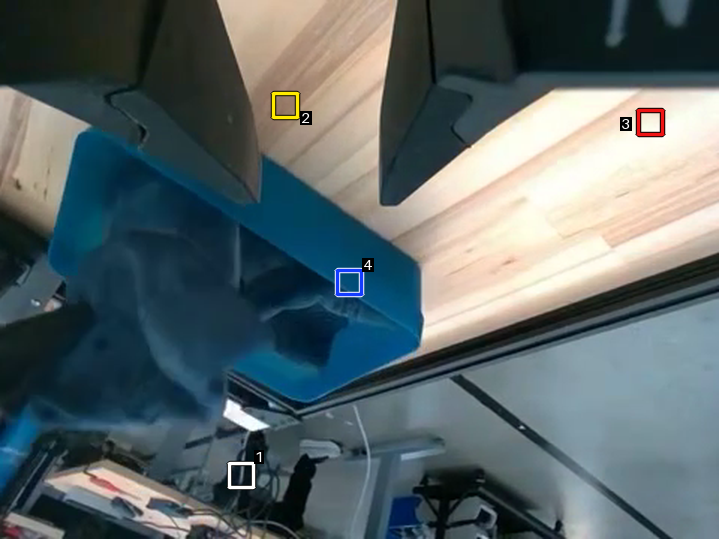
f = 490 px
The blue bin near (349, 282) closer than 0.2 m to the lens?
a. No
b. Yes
a. No

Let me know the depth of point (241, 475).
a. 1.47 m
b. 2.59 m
b. 2.59 m

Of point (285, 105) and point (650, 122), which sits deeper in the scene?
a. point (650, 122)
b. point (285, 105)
b. point (285, 105)

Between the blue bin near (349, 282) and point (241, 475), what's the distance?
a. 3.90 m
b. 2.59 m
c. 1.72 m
b. 2.59 m

